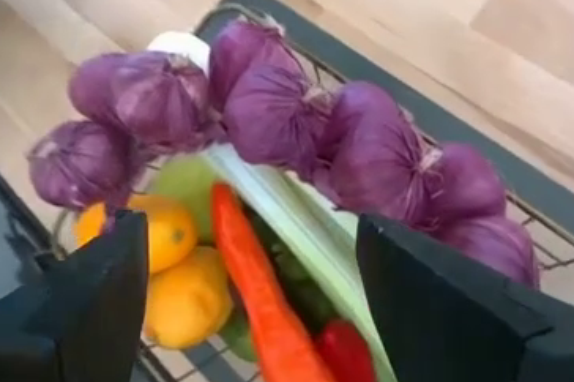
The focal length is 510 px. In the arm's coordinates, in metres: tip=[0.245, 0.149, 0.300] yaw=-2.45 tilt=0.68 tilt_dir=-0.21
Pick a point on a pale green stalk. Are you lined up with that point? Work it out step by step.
Pale green stalk: pixel (303, 228)
Spot straight below the gripper: (409, 228)
Offset right in the image ~ -0.041 m
Offset up in the image ~ 0.000 m
Image right, in the arm's axes = (cos(yaw), sin(yaw)) = (cos(-2.45), sin(-2.45)) = (-0.770, -0.638)
Image up, in the arm's axes = (-sin(yaw), cos(yaw)) = (0.638, -0.770)
Move = offset right * image right + offset up * image up = -0.041 * (-0.770, -0.638) + 0.000 * (0.638, -0.770) = (0.032, 0.026) m
New position = tip + move = (0.245, 0.149) + (0.032, 0.026) = (0.277, 0.175) m
Distance to move = sqrt(0.032**2 + 0.026**2) = 0.041 m
Lined up (within 0.02 m)? 0.041 >= 0.02, so no
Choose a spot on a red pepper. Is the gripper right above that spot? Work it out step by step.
Red pepper: pixel (352, 362)
Spot straight below the gripper: (409, 228)
Offset right in the image ~ -0.024 m
Offset up in the image ~ -0.075 m
Image right, in the arm's axes = (cos(yaw), sin(yaw)) = (cos(-2.45), sin(-2.45)) = (-0.770, -0.638)
Image up, in the arm's axes = (-sin(yaw), cos(yaw)) = (0.638, -0.770)
Move = offset right * image right + offset up * image up = -0.024 * (-0.770, -0.638) + (-0.075) * (0.638, -0.770) = (-0.029, 0.073) m
New position = tip + move = (0.245, 0.149) + (-0.029, 0.073) = (0.216, 0.222) m
Distance to move = sqrt((-0.029)**2 + 0.073**2) = 0.079 m
Lined up (within 0.02 m)? 0.079 >= 0.02, so no
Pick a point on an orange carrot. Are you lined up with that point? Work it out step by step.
Orange carrot: pixel (262, 291)
Spot straight below the gripper: (409, 228)
Offset right in the image ~ -0.066 m
Offset up in the image ~ -0.035 m
Image right, in the arm's axes = (cos(yaw), sin(yaw)) = (cos(-2.45), sin(-2.45)) = (-0.770, -0.638)
Image up, in the arm's axes = (-sin(yaw), cos(yaw)) = (0.638, -0.770)
Move = offset right * image right + offset up * image up = -0.066 * (-0.770, -0.638) + (-0.035) * (0.638, -0.770) = (0.028, 0.069) m
New position = tip + move = (0.245, 0.149) + (0.028, 0.069) = (0.273, 0.218) m
Distance to move = sqrt(0.028**2 + 0.069**2) = 0.074 m
Lined up (within 0.02 m)? 0.074 >= 0.02, so no
